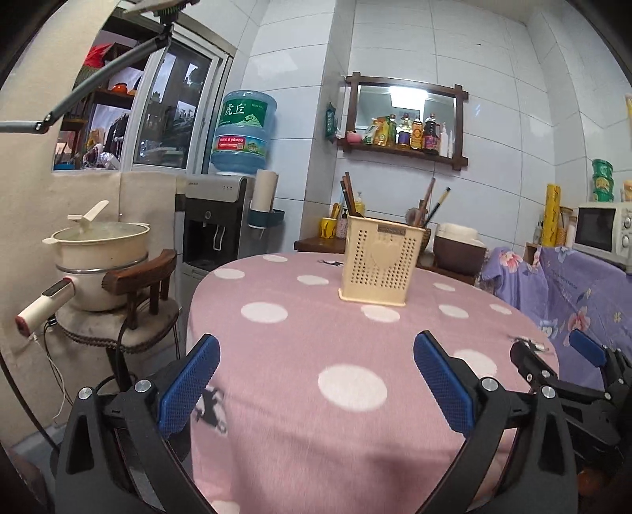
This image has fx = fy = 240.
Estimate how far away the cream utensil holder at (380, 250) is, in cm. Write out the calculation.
Real span ≈ 15.5 cm
Edges: (376, 303), (387, 221)
Span in the image = √((387 - 376)² + (303 - 221)²) = 83 px
Depth = focal length × real span / span in the image = 240 × 15.5 / 83 = 44.8 cm
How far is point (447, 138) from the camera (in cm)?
107.4
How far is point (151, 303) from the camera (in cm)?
46.2
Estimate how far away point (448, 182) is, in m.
1.195
